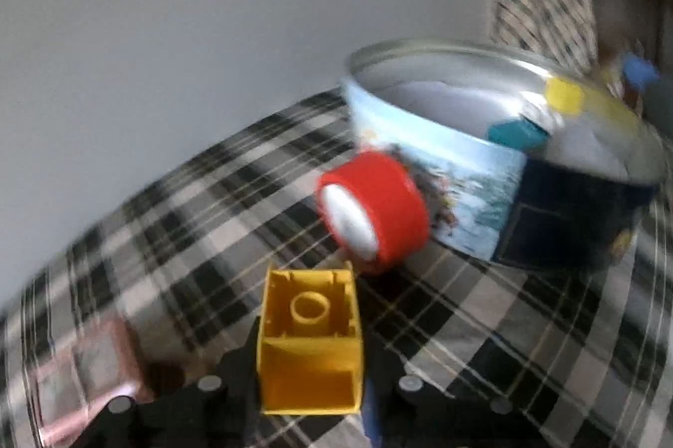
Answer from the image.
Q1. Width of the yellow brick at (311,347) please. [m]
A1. about 0.033 m

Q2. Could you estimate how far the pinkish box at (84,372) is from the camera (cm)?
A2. about 10.5 cm

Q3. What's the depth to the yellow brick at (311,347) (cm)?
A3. about 9.0 cm

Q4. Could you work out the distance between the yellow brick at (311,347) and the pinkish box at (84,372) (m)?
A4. about 0.110 m

